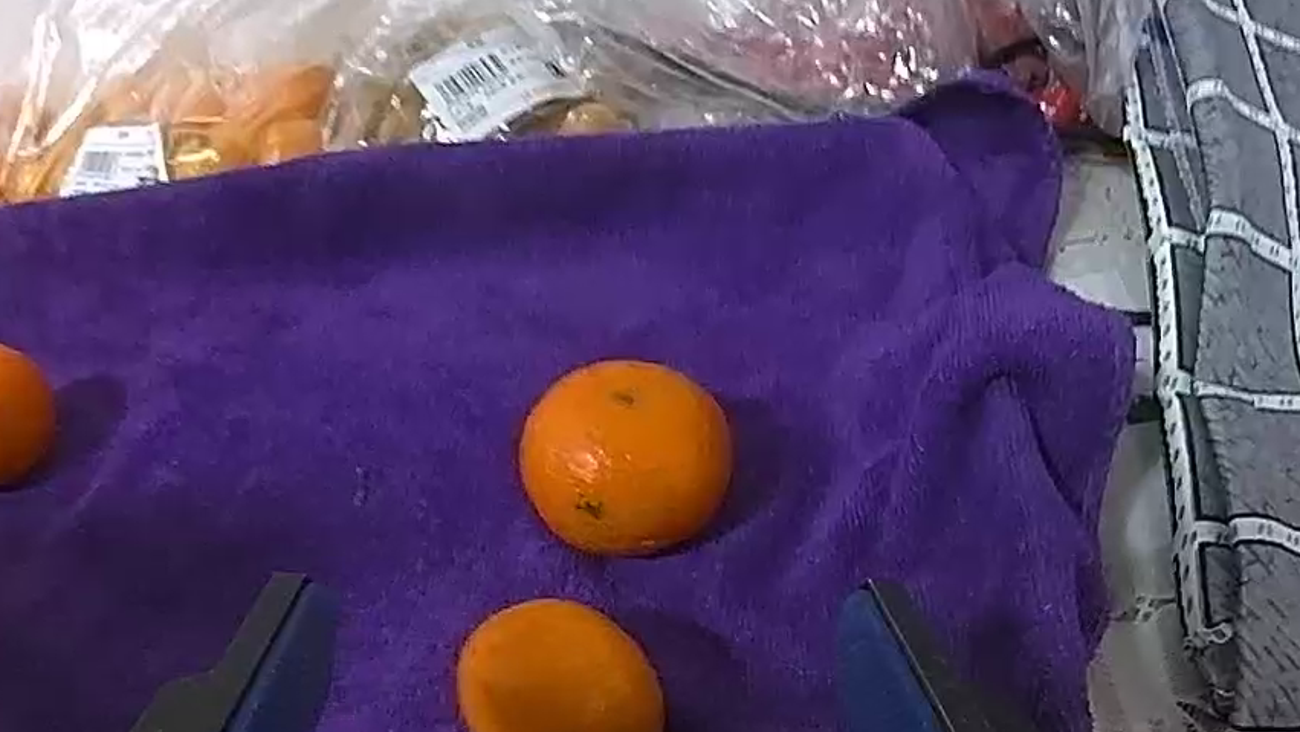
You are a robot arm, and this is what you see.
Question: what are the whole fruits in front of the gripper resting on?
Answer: a cloth

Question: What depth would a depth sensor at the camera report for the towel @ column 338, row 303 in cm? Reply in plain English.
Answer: Relative to the camera, the towel @ column 338, row 303 sits at a depth of 27.6 centimetres.

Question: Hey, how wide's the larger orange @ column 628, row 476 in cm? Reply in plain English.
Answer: To fit around the larger orange @ column 628, row 476, the fingers should spread 4.2 centimetres.

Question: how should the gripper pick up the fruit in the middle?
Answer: Close the jaws gently around its sides so it doesn't bruise or roll away.

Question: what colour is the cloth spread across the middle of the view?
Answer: purple

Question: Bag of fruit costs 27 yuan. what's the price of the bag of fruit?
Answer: 27 yuan

